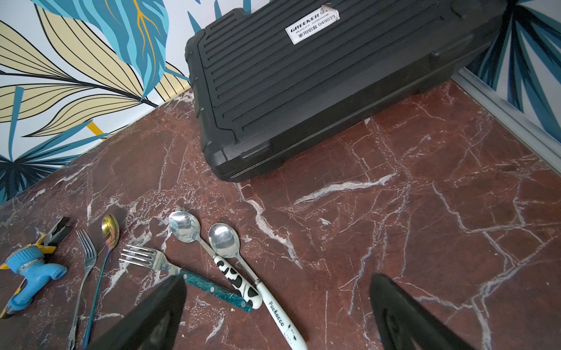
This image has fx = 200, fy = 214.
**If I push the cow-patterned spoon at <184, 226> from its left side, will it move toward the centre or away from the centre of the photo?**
toward the centre

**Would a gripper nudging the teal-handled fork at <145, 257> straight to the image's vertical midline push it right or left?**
right

